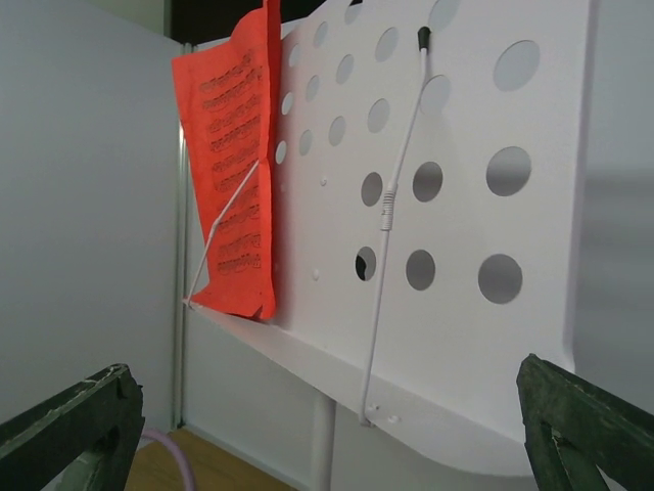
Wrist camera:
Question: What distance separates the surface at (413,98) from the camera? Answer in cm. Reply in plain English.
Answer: From where the picture was taken, the surface at (413,98) is about 20.8 centimetres away.

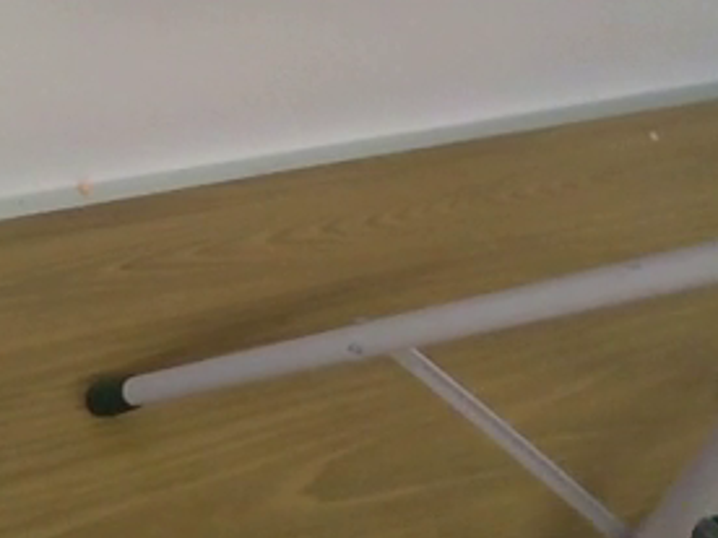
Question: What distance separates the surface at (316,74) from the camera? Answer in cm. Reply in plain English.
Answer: From where the picture was taken, the surface at (316,74) is about 67.0 centimetres away.

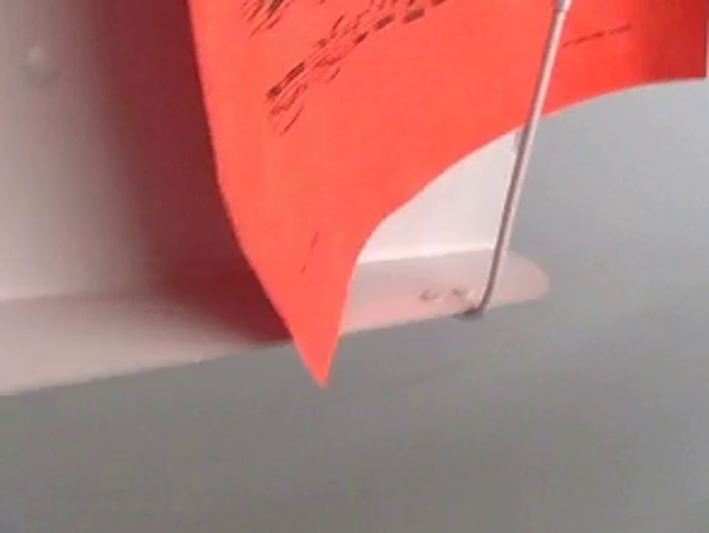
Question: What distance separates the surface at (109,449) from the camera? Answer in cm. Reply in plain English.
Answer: From where the picture was taken, the surface at (109,449) is about 81.6 centimetres away.

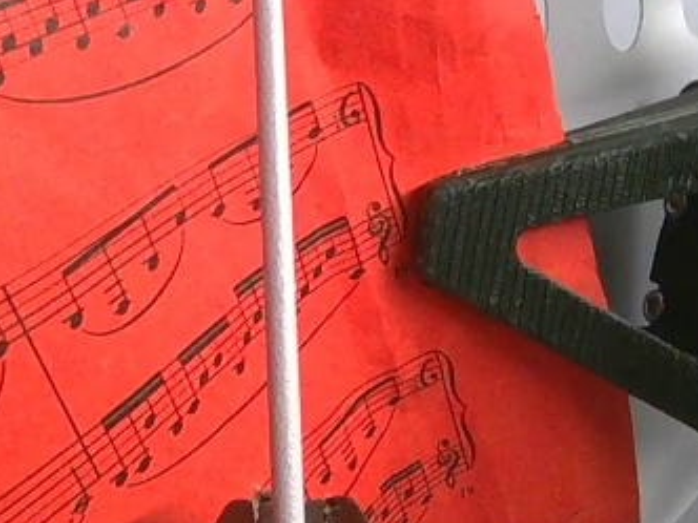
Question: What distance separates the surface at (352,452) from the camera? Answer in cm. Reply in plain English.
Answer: From where the picture was taken, the surface at (352,452) is about 13.2 centimetres away.

